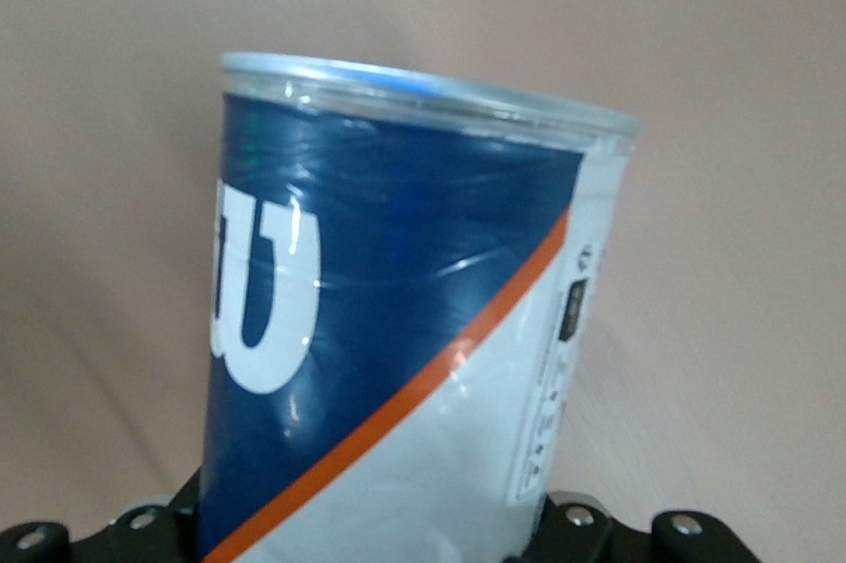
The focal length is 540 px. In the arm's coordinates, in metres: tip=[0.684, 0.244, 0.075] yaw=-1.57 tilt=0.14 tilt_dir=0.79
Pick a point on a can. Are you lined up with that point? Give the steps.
Can: at (413, 220)
Where the gripper would land: (391, 392)
Gap right in the image ≈ 0.020 m
Gap up in the image ≈ 0.067 m
Image right, in the arm's axes = (cos(yaw), sin(yaw)) = (cos(-1.57), sin(-1.57)) = (0.001, -1.000)
Image up, in the arm's axes = (-sin(yaw), cos(yaw)) = (1.000, 0.001)
Move = gap right × image right + gap up × image up = 0.020 × (0.001, -1.000) + 0.067 × (1.000, 0.001) = (0.067, -0.020) m
Target = tip + move = (0.684, 0.244) + (0.067, -0.020) = (0.751, 0.224) m
Length of the move = √(0.067² + (-0.020)²) = 0.070 m
Lined up (within 0.02 m)? 0.070 ≥ 0.02, so no
